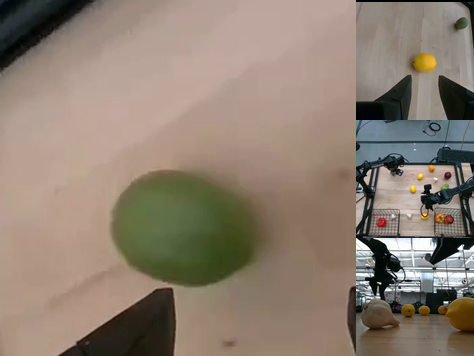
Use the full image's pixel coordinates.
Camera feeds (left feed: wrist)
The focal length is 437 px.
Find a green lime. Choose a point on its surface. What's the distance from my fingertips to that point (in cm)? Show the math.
Where the fingertips would meet: at (260, 314), depth ~ 11.0 cm
Green lime: at (184, 227), depth ~ 16.3 cm
Ahead = object depth - fingertip depth = 16.3 - 11.0 = 5.3 cm
Right of the fingertips ~ -2.3 cm
Down from the fingertips ~ -2.3 cm
Distance = sqrt(ahead**2 + right**2 + down**2) = sqrt(5.3**2 + (-2.3)**2 + (-2.3)**2) = 6.2 cm
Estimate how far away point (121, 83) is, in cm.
20.0
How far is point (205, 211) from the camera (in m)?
0.164
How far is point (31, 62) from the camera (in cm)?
20.8
